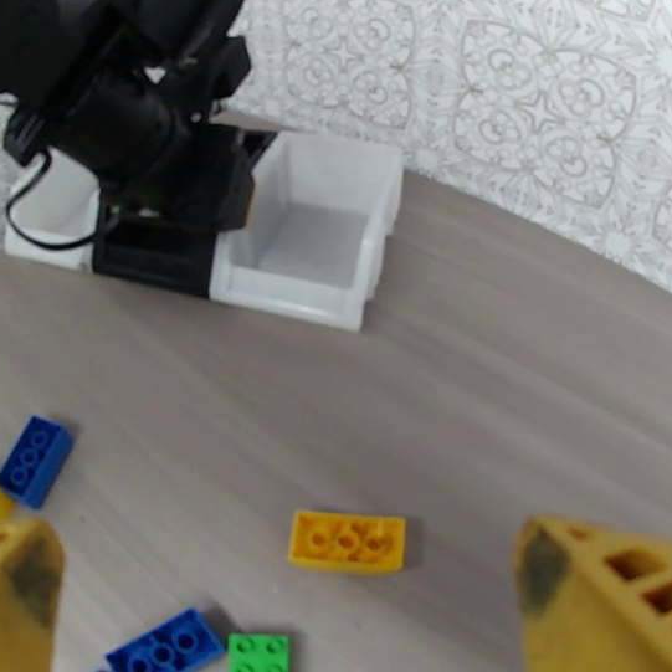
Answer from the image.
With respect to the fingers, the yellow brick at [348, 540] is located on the right.
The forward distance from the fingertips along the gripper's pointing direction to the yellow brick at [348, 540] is thirteen centimetres.
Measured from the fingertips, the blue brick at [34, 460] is thirty centimetres away.
